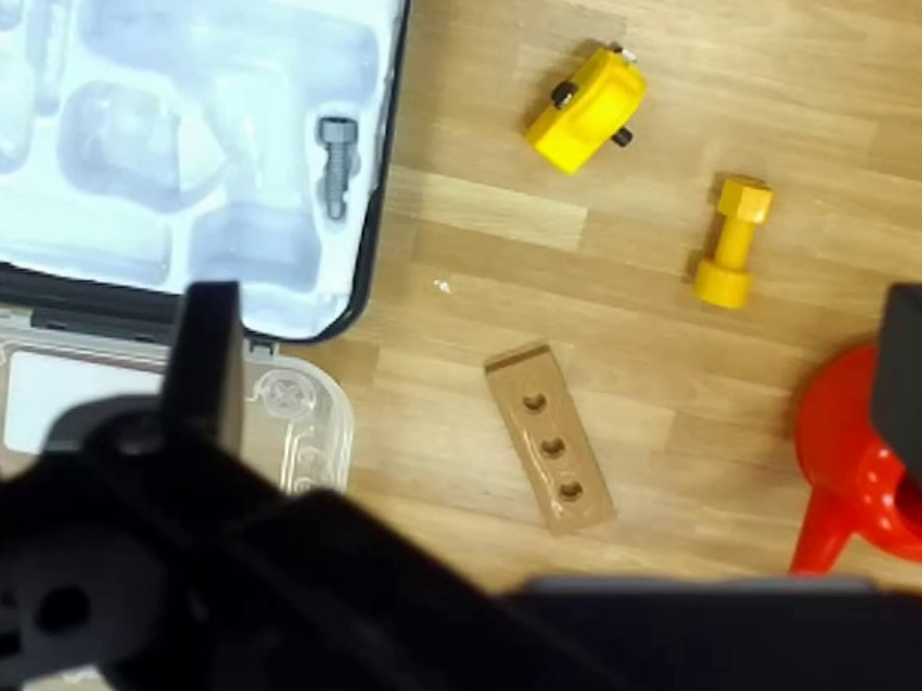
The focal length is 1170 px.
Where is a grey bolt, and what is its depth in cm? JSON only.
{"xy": [338, 164], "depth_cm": 61.0}
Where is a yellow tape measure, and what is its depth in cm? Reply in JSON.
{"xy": [588, 112], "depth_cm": 59.6}
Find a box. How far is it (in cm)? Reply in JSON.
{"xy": [58, 293], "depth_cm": 63.9}
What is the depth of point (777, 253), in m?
0.65
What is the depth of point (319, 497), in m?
0.10
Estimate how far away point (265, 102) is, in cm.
60.6
